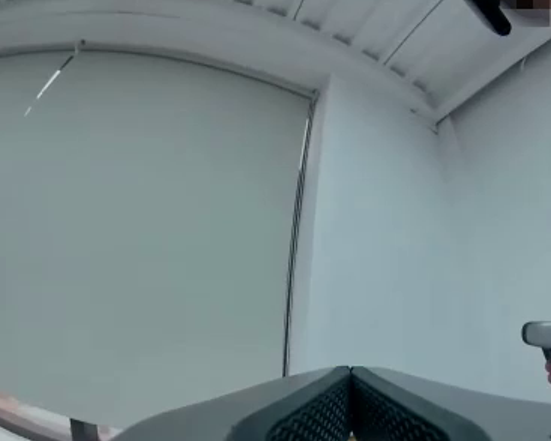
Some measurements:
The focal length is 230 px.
Guess how far the spot at 434,54 is from the lens. Use centimetres.
about 126 centimeters
What's the spatial distance between the spot at 164,395 and the spot at 350,233? Use centimetres.
about 102 centimeters
How far back from the lens is the spot at 164,395? Use centimetres.
about 74 centimeters
Report the point-to-point distance between the spot at 431,359 and the spot at 434,54. Use centimetres.
about 209 centimeters
